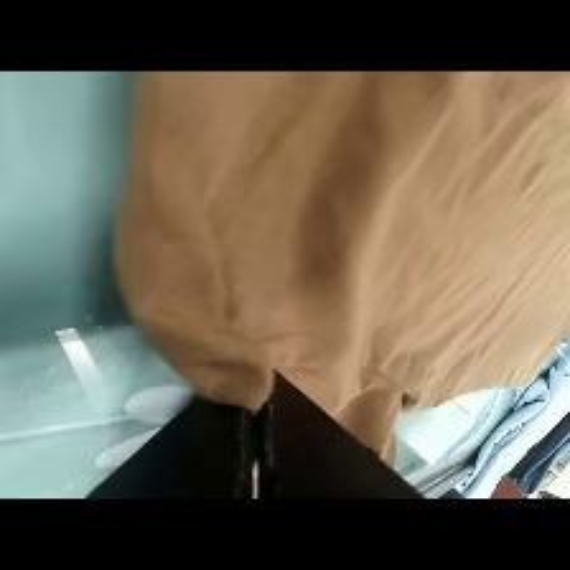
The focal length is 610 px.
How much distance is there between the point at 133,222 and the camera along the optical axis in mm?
131

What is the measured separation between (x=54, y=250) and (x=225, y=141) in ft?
0.141

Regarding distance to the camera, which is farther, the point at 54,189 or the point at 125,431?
the point at 125,431

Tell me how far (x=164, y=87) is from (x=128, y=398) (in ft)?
0.299

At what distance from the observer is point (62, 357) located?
143 mm

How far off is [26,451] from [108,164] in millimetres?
82

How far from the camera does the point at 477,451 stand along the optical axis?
774 mm

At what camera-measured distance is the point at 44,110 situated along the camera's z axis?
103 millimetres

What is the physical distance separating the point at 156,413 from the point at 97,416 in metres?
0.024

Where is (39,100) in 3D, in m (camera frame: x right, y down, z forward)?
(-0.037, -0.032, 0.101)

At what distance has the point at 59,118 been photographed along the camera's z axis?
105mm

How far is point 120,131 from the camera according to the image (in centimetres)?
11.5

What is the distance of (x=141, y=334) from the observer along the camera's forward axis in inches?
6.22

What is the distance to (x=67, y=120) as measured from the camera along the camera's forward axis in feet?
0.349

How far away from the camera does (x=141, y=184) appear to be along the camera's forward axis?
0.413 feet

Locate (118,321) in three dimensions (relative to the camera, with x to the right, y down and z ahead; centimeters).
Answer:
(-3.6, 0.7, 14.8)

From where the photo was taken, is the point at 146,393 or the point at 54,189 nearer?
the point at 54,189

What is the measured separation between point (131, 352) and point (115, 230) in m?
0.042

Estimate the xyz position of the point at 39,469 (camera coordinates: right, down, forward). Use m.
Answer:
(-0.061, 0.047, 0.165)

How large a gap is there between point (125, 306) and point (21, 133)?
0.179 ft
